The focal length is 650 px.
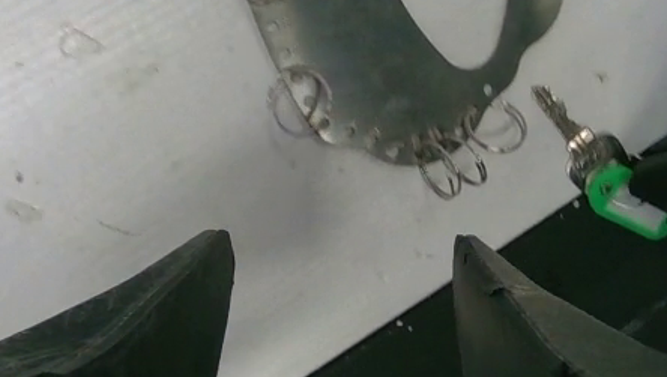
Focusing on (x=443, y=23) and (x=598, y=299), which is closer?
(x=443, y=23)

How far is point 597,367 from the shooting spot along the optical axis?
0.073 metres

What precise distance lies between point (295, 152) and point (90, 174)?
7.0 cm

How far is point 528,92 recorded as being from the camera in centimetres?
24.9

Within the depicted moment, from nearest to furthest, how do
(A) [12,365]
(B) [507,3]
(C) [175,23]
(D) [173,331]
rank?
(A) [12,365]
(D) [173,331]
(C) [175,23]
(B) [507,3]

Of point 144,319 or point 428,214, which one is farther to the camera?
point 428,214

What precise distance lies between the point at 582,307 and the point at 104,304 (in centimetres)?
22.1

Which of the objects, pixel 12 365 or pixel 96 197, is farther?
pixel 96 197

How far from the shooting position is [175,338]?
108mm

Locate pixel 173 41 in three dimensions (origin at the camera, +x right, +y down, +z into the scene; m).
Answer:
(-0.054, -0.050, 0.222)

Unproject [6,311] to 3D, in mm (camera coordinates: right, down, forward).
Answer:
(-111, 42, 227)

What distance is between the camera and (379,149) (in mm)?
241

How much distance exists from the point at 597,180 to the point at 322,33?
4.93 inches

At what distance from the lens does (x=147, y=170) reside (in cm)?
22.7

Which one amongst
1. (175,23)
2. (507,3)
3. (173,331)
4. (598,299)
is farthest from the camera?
(598,299)

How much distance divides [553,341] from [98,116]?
18.0 cm

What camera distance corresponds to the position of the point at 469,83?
24.3 cm

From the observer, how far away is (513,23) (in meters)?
0.242

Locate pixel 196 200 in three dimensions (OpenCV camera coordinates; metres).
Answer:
(-0.048, 0.004, 0.232)

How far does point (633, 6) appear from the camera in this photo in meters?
0.251

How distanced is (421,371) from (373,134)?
9.7cm

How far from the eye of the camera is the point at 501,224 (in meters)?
0.256

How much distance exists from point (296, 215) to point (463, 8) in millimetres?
99
